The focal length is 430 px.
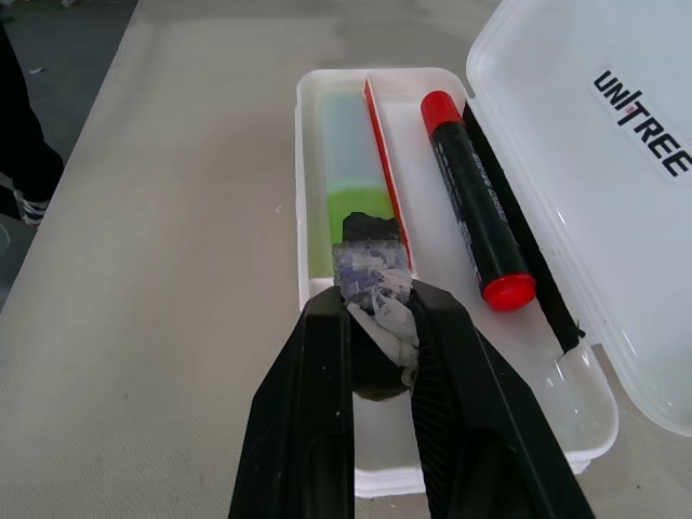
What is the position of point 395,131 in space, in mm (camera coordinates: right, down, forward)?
(28, -67, 225)

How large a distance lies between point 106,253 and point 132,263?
14 millimetres

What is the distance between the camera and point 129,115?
0.804ft

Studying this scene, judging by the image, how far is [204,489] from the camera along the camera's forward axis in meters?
0.126

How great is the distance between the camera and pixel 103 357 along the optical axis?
0.152 metres

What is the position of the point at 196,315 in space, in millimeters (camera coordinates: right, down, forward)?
(-56, 22, 163)

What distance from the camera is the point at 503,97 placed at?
0.211m

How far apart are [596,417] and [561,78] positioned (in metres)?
0.138

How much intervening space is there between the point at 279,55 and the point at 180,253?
176mm

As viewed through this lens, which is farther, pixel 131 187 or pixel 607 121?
pixel 131 187

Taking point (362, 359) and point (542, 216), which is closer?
point (362, 359)

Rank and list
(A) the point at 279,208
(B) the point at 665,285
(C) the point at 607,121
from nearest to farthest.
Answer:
(B) the point at 665,285 → (C) the point at 607,121 → (A) the point at 279,208

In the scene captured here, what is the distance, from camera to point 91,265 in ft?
0.582

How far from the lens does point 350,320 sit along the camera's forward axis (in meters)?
0.080

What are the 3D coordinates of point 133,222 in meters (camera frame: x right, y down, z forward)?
(-0.095, -0.017, 0.193)

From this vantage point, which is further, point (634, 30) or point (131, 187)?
point (131, 187)

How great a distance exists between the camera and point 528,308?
156 mm

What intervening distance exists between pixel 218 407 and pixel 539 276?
4.83 inches

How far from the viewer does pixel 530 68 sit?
0.653 ft

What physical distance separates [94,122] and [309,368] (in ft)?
0.787

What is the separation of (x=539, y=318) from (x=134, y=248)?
6.53 inches

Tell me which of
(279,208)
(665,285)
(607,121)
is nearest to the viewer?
(665,285)

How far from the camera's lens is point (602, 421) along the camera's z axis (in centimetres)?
12.9
